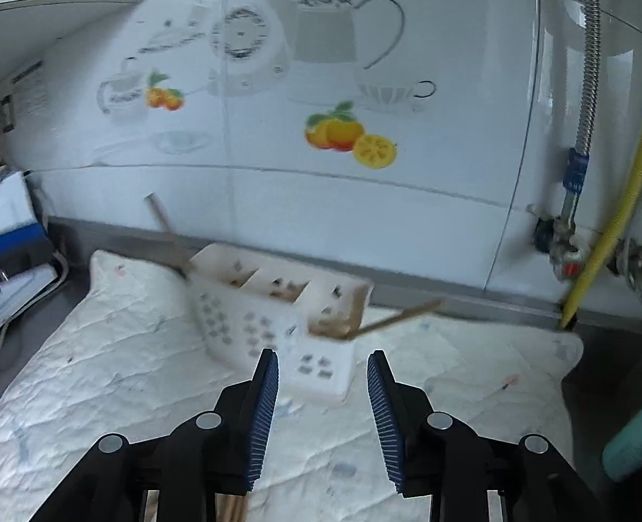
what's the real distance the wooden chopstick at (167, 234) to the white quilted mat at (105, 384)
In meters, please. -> around 0.241 meters
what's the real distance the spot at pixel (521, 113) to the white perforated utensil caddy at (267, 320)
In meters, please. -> around 0.326 meters
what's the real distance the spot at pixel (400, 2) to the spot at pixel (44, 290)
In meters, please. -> around 0.757 meters
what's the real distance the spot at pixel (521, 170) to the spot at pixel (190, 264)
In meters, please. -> around 0.367 meters
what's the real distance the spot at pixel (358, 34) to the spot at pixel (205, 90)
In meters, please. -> around 0.188 meters
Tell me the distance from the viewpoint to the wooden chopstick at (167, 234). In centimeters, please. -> around 46.7 centimeters
